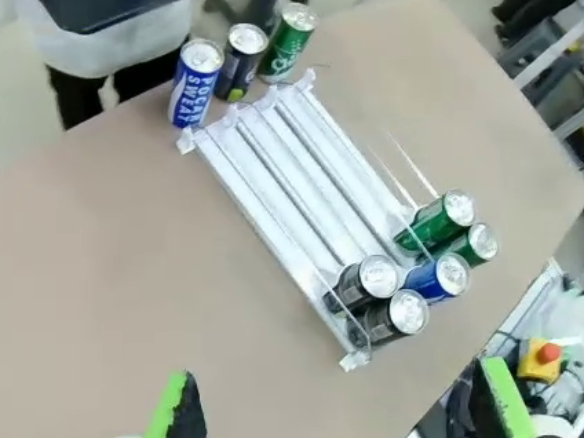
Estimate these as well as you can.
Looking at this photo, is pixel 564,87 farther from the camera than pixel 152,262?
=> yes
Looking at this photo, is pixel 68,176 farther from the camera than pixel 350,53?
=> no
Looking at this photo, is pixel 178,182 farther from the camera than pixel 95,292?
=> yes
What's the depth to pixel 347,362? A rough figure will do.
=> 62cm
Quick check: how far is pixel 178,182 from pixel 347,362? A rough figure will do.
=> 32cm
